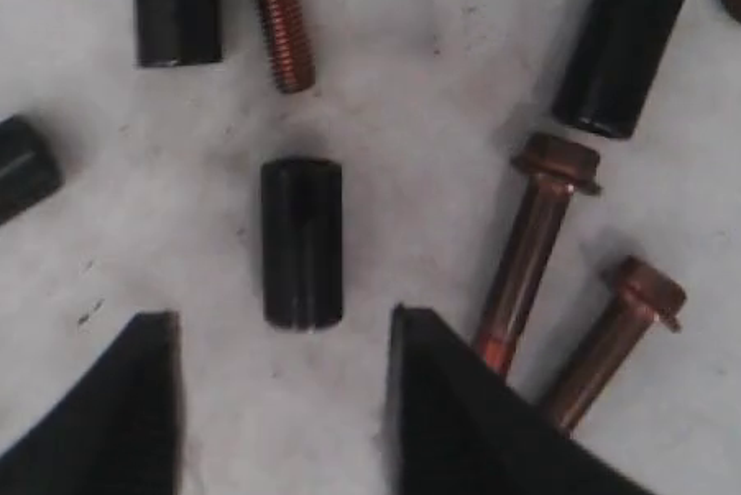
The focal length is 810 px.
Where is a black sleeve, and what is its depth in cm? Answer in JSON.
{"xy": [299, 240], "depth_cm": 17.1}
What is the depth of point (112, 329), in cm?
18.5
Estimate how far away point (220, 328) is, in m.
0.189
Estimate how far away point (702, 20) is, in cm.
19.8
